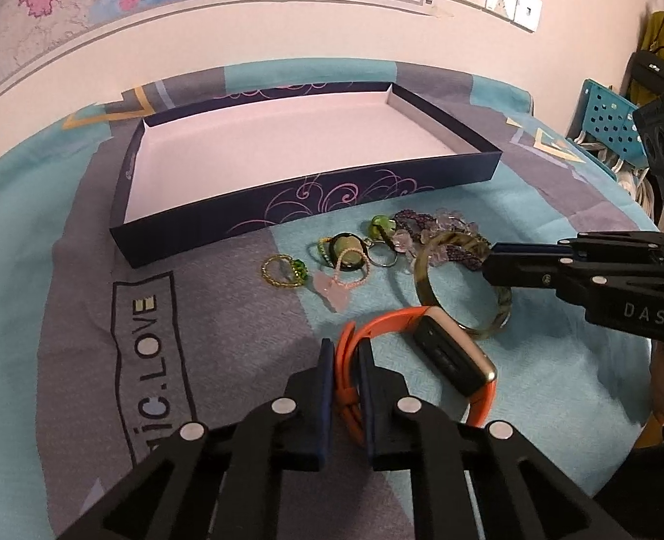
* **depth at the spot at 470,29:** 35.4 centimeters.
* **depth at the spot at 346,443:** 10.4 centimeters.
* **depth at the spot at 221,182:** 20.2 centimeters.
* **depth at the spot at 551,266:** 11.8 centimeters.
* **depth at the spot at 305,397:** 8.4 centimeters.
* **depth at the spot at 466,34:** 36.0 centimeters.
